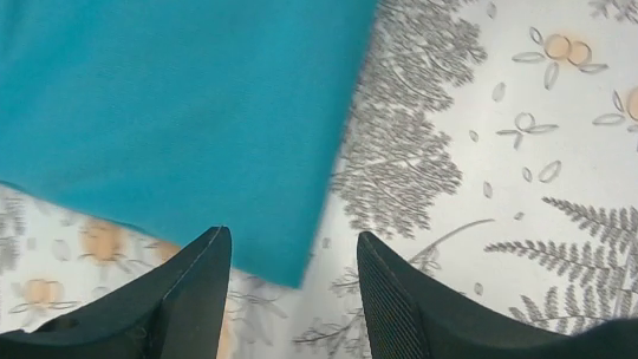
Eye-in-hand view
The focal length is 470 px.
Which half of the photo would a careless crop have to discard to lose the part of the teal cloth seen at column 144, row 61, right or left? left
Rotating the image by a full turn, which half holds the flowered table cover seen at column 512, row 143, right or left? right
